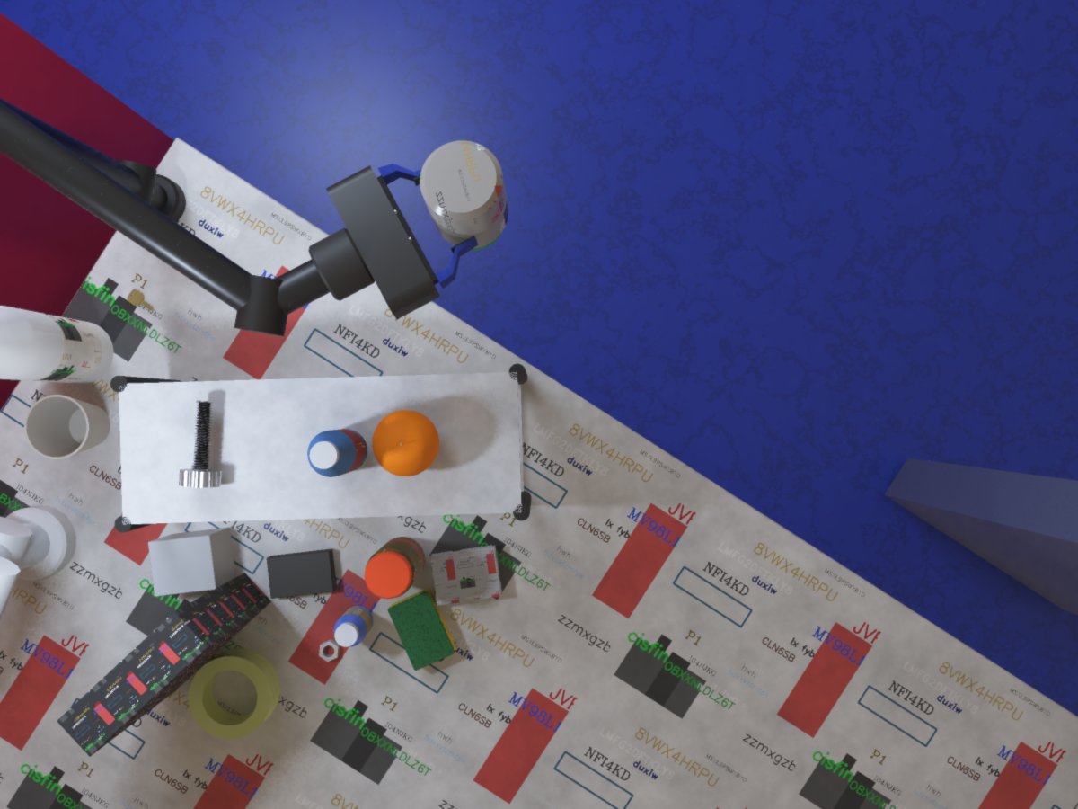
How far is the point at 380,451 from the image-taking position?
1213mm

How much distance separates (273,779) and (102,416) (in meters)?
0.566

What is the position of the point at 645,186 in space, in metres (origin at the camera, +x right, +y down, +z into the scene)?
(0.239, -0.489, 2.345)

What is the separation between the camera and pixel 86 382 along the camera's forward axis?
147.6cm

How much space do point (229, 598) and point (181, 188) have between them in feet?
1.904

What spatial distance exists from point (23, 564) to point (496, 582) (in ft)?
2.067

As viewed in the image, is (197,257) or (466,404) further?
(466,404)

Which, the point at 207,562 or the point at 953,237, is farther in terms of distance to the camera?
the point at 953,237

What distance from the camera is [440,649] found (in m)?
1.451

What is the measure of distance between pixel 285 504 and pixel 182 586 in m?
0.233

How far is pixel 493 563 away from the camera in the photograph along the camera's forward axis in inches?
57.36

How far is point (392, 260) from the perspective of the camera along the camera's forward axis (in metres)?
1.085

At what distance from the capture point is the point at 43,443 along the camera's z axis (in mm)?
1409

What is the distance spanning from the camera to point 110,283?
148.6 centimetres

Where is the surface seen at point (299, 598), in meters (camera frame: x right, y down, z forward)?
(-0.340, 0.275, 1.484)

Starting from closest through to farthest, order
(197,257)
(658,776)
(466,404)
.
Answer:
(197,257)
(466,404)
(658,776)

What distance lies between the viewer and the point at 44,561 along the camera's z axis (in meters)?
1.449
